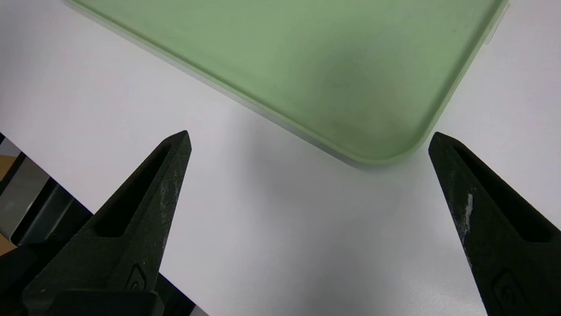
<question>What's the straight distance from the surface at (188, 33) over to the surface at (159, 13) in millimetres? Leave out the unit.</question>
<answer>38</answer>
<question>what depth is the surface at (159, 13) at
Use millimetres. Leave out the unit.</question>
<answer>272</answer>
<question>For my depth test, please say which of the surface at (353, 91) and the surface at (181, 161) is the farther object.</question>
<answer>surface at (353, 91)</answer>
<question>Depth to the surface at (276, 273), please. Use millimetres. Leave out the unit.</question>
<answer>212</answer>
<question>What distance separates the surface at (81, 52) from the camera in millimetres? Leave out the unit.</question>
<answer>292</answer>
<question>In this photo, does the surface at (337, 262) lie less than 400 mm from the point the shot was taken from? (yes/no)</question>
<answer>Yes</answer>
